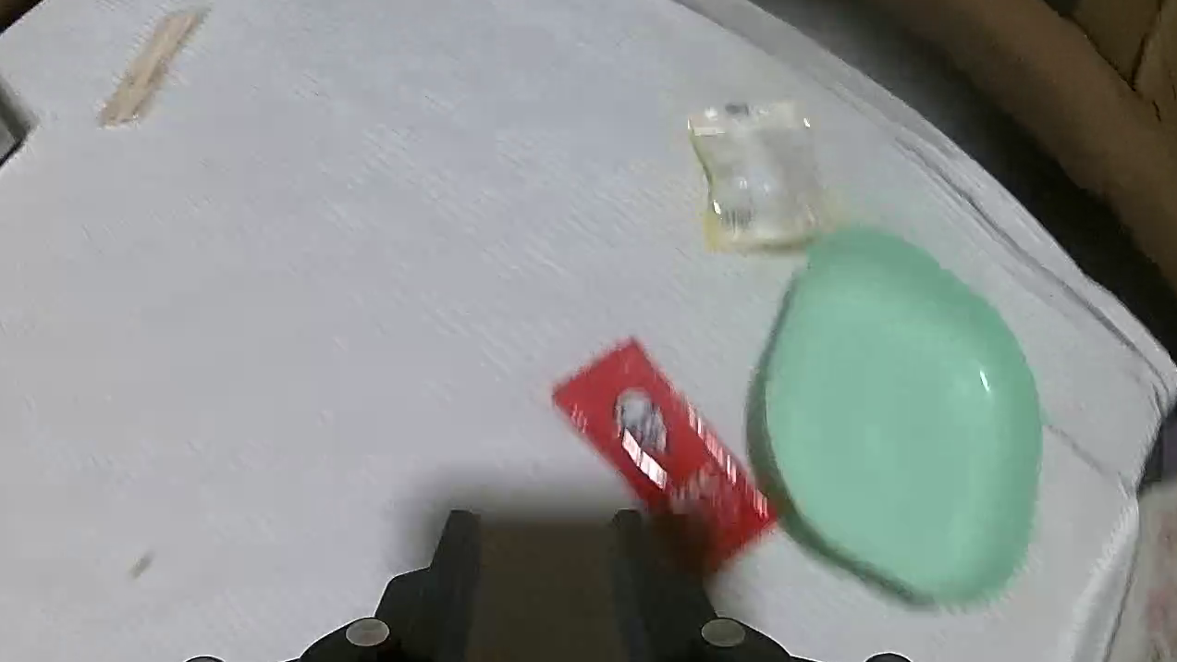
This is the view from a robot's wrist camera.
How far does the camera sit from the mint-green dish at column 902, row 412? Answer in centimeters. 18 centimeters
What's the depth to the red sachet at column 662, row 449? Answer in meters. 0.17 meters
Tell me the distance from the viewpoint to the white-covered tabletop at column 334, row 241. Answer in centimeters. 18 centimeters
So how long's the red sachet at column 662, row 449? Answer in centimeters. 7 centimeters
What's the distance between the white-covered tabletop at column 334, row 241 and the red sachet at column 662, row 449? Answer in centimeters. 13 centimeters
